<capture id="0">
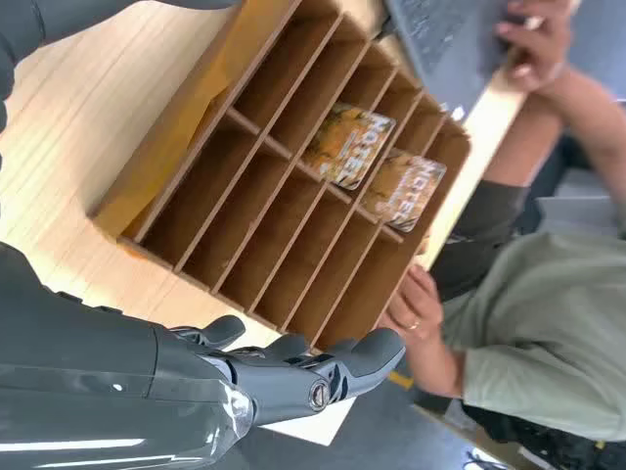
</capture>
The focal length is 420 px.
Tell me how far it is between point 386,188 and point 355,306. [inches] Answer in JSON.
{"answer_in": 3.3}
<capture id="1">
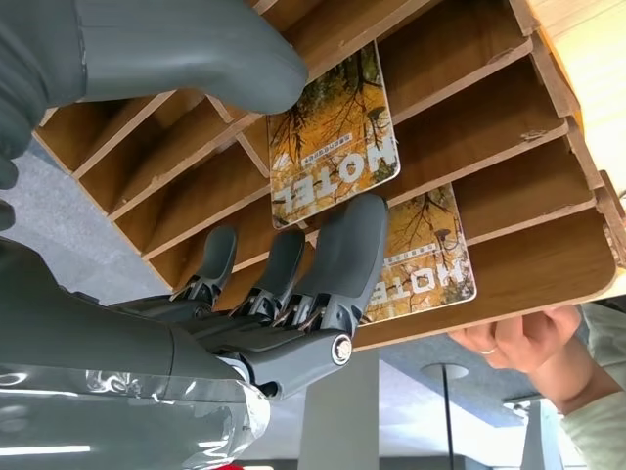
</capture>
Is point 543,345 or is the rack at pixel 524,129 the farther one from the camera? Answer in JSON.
{"answer": "point 543,345"}
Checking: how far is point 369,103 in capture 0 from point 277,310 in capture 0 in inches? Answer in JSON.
{"answer_in": 5.8}
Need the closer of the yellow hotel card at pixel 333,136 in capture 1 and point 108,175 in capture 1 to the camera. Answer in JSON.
{"answer": "yellow hotel card at pixel 333,136 in capture 1"}
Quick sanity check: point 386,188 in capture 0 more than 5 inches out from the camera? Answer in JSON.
{"answer": true}
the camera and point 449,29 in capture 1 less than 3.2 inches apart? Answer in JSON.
{"answer": false}
